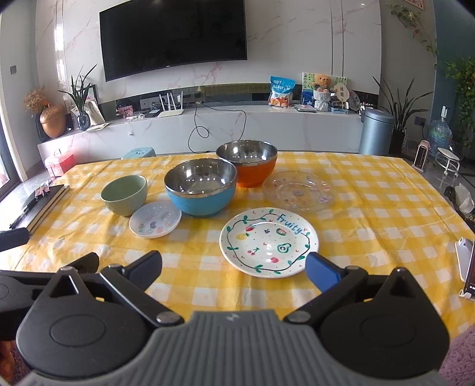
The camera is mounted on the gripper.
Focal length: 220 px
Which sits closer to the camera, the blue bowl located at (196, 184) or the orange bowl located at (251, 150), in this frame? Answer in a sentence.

That would be the blue bowl.

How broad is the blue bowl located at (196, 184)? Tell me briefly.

4.6 in

